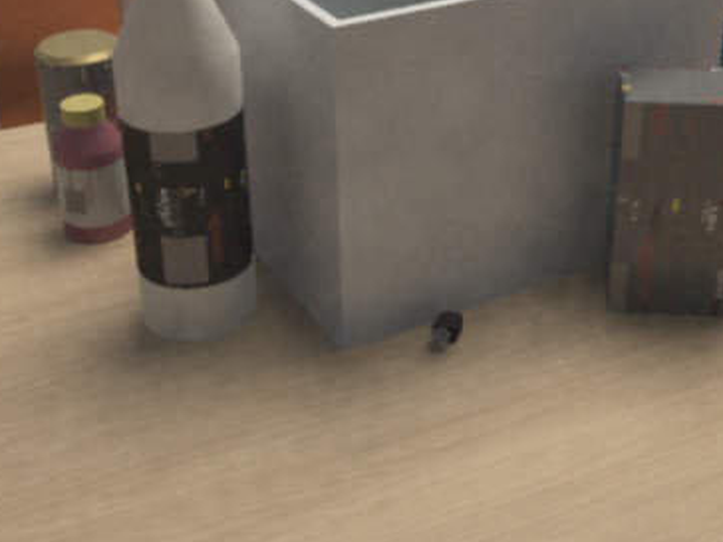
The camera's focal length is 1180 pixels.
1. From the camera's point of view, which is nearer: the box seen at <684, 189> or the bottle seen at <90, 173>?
the box
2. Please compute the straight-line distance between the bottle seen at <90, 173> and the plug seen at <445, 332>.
about 0.286m
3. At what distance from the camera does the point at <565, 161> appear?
about 0.782m
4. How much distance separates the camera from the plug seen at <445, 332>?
about 0.763m
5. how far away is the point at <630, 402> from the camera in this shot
about 0.716m
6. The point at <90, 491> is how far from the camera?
about 0.666m
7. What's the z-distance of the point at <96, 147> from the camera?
about 0.849m
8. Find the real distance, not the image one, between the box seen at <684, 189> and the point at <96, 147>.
about 0.409m
